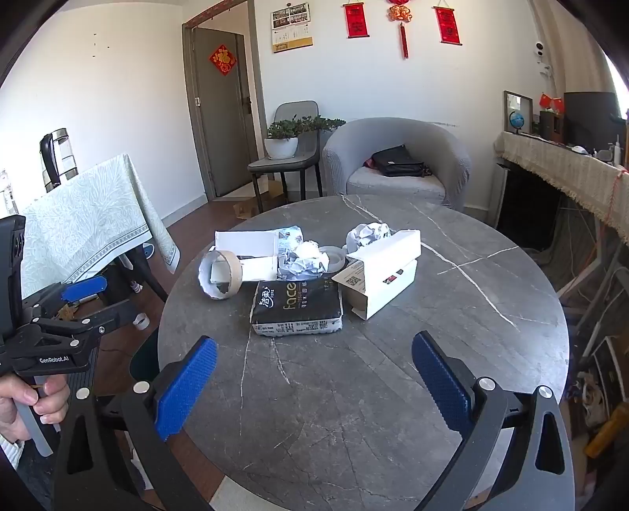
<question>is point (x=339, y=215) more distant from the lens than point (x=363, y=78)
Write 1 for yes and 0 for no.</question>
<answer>0</answer>
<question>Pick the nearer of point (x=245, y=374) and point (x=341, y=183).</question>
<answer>point (x=245, y=374)</answer>
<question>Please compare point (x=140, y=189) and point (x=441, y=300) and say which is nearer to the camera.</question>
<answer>point (x=441, y=300)</answer>
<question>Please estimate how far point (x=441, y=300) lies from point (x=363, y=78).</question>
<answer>1.639 m</answer>
